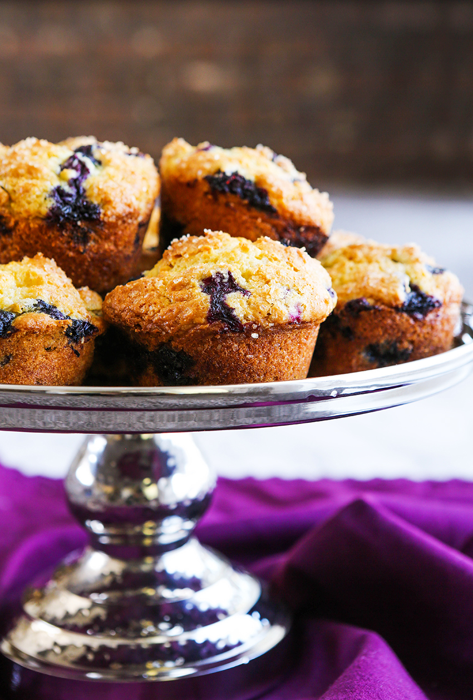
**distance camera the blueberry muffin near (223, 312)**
About 0.35 meters

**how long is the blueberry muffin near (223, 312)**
About 0.08 meters

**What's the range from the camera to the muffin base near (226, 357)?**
About 0.35 meters

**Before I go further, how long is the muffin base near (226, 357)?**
About 0.06 meters

